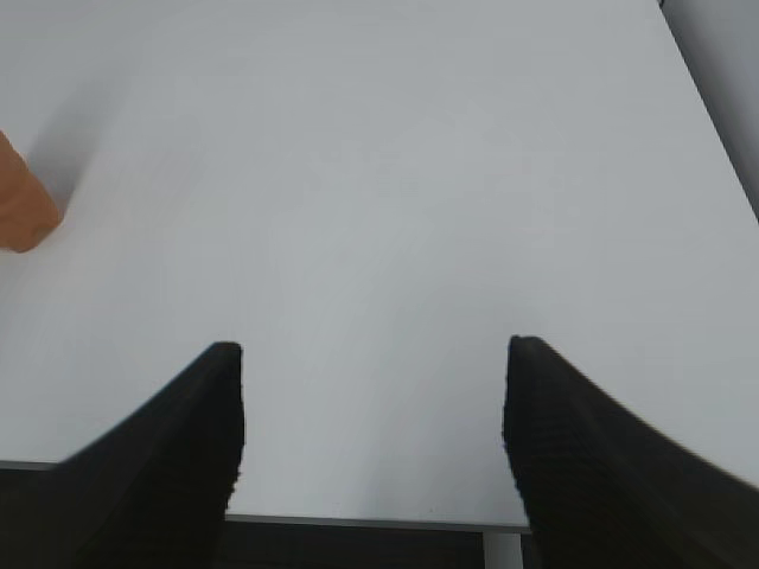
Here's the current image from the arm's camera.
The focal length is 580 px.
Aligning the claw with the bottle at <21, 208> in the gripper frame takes 0.25 m left and 0.07 m down.
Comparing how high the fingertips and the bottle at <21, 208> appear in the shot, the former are lower.
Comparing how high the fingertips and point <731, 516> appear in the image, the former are higher.
